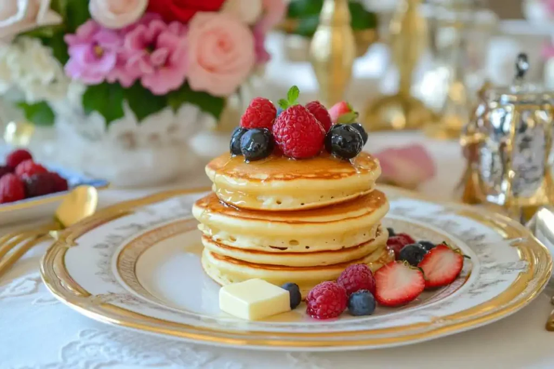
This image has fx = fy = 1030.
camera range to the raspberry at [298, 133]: 52.4 cm
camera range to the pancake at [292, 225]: 51.8 cm
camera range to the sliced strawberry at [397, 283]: 50.2 cm
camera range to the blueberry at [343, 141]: 52.9 cm
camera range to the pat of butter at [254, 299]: 47.9 cm
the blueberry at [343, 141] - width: 2.0 cm
